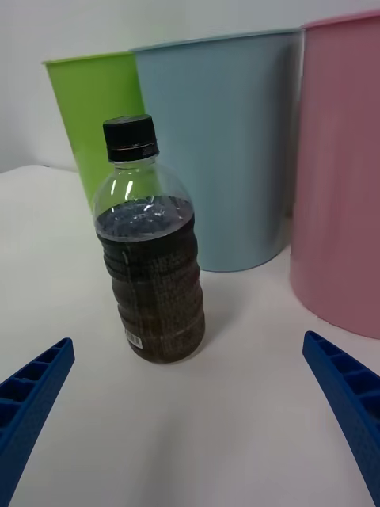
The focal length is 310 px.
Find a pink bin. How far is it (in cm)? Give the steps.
Pixel: (336, 247)
Opposite edges: (335, 19), (335, 324)
Size in pixels = 324 - 19 = 305 px
True size ≈ 22.1 cm
Depth = focal length · true size / size in pixels = 310 · 22.1 / 305 = 22.5 cm
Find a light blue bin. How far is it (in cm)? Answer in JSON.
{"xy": [226, 122], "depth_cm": 26.3}
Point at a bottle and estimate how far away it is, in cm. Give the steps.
Pixel: (146, 227)
Opposite edges: (102, 244), (194, 234)
Size in pixels = √((194 - 102)² + (244 - 234)²) = 93 px
True size ≈ 6.1 cm
Depth = focal length · true size / size in pixels = 310 · 6.1 / 93 = 20.3 cm
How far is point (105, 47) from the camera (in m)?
0.50
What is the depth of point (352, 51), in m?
0.17
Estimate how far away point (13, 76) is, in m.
0.69
